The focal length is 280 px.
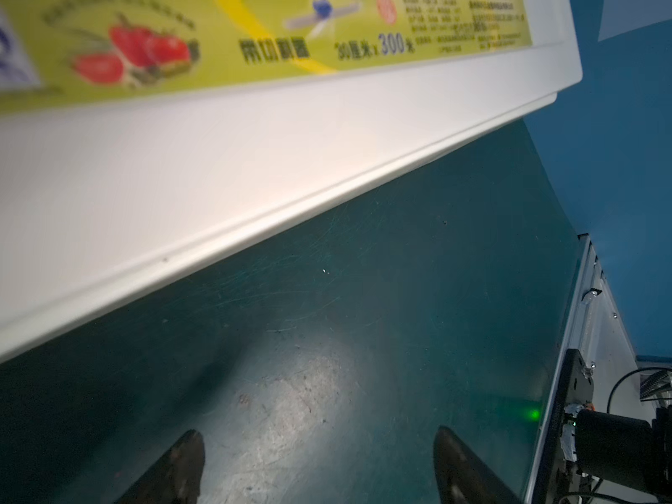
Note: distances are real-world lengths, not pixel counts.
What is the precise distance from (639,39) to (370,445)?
0.448m

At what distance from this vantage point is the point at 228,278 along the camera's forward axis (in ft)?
0.444

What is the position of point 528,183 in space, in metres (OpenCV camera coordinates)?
(0.237, -0.078, 0.372)

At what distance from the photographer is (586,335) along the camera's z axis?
403 mm

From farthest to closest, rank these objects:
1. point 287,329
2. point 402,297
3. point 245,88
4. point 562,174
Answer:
point 562,174
point 402,297
point 287,329
point 245,88

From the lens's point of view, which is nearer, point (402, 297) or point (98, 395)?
point (98, 395)

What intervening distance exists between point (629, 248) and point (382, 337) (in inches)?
18.64

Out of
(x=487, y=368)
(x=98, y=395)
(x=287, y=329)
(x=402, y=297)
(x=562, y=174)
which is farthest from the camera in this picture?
(x=562, y=174)

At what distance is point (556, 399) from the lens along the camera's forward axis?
320 mm

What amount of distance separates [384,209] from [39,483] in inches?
8.40

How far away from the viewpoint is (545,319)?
344 mm

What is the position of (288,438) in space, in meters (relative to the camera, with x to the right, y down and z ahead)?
(-0.025, 0.092, 0.142)

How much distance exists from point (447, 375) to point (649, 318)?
1.626 ft

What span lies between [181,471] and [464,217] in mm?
275

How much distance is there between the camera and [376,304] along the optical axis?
195mm

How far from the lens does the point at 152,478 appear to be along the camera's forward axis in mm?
64

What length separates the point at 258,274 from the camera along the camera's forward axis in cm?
14.6

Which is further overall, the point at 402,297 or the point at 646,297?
the point at 646,297

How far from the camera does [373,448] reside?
0.175m

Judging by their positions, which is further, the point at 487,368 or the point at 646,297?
the point at 646,297

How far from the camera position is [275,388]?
142 millimetres

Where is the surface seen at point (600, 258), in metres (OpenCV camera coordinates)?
(0.412, 0.010, 0.470)
